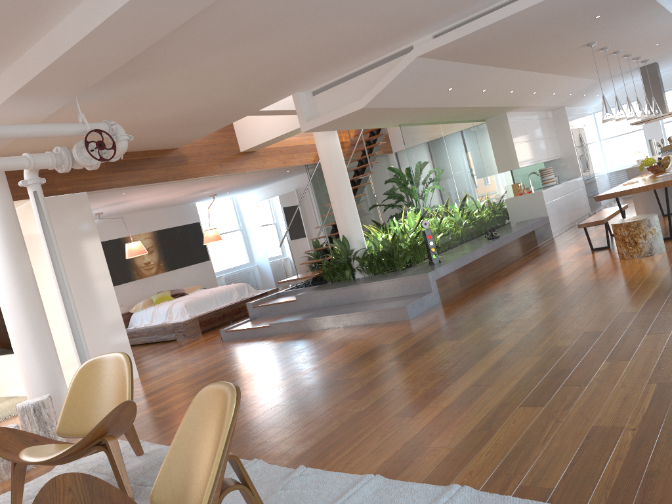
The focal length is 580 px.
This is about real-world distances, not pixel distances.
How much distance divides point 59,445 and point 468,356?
275cm

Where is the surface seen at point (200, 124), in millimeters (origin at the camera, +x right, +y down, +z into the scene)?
(-1596, -1503, 6853)

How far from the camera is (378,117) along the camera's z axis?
22.9ft

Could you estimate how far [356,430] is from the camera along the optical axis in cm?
337

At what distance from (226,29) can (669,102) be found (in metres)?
12.3

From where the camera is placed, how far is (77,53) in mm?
3643

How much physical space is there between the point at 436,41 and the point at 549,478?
4242 mm

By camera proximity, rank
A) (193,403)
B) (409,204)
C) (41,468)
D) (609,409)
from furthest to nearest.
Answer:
1. (409,204)
2. (41,468)
3. (609,409)
4. (193,403)

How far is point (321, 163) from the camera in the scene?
314 inches

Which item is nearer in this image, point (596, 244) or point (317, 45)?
point (317, 45)

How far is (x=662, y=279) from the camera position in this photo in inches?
197

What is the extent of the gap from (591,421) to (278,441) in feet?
5.82

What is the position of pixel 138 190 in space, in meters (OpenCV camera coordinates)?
(-2.85, -0.89, 8.40)

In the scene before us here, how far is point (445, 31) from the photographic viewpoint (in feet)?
18.2

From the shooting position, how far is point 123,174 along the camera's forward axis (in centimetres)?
721

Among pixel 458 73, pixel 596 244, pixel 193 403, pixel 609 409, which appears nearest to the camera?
pixel 193 403

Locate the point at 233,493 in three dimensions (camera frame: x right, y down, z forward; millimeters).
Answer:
(-516, 1219, 2941)

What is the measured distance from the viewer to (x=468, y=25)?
5225 millimetres

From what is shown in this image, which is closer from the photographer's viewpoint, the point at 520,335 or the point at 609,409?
the point at 609,409

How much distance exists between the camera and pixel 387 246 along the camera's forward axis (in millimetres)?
7852

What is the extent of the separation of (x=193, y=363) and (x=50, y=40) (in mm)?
4194

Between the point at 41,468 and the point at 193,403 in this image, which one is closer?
the point at 193,403

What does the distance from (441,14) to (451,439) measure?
146 inches
